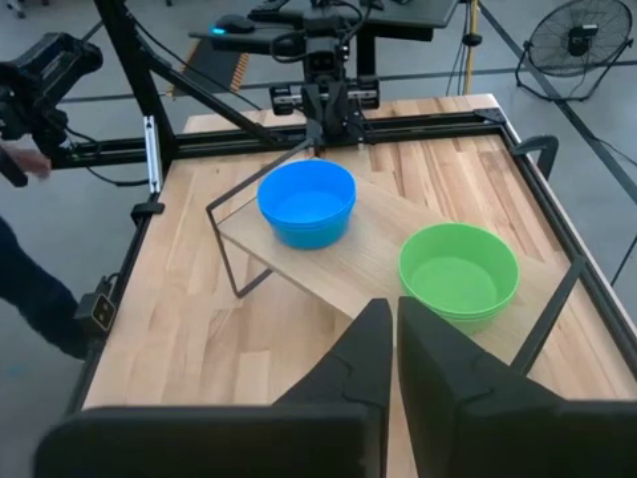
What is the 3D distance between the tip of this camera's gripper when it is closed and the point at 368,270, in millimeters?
402

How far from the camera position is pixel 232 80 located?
9.969ft

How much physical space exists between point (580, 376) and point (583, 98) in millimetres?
2704

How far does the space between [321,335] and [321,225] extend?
0.192 m

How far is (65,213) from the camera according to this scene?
85.43 inches

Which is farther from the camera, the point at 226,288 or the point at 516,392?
the point at 226,288

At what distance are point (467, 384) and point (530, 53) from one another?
314.1cm

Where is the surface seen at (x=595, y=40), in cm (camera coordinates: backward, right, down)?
(-243.9, 166.1, -119.3)

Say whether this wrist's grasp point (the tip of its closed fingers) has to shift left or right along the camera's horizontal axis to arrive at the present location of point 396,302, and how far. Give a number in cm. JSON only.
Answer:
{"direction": "right", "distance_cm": 6.7}

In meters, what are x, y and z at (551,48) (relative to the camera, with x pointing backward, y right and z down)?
(-2.556, 1.450, -1.187)

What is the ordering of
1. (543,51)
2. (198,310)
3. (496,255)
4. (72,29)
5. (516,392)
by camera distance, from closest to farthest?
(516,392)
(496,255)
(198,310)
(543,51)
(72,29)

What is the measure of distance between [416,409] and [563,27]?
305.9 cm

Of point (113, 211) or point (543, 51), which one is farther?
point (543, 51)

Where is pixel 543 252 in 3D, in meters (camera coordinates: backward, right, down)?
(-0.677, 0.370, 0.023)

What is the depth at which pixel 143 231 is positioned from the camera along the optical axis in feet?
2.672

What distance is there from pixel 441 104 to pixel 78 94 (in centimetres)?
296.9

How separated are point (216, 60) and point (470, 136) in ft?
9.168

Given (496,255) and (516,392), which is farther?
(496,255)

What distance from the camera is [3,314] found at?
180.7 centimetres

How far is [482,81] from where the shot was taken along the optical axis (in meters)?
2.897

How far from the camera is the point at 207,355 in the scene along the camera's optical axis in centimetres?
61.5

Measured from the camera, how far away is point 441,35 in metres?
3.493

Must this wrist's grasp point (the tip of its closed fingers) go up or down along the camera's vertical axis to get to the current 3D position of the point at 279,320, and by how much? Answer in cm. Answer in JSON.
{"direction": "down", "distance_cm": 10.1}

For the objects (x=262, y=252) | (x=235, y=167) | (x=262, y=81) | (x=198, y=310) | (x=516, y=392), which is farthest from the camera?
(x=262, y=81)

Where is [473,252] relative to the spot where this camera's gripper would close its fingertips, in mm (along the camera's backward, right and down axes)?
(-355, 151, -4)

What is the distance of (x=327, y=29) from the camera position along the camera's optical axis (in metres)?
0.694

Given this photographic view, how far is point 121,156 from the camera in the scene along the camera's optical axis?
97.6 cm
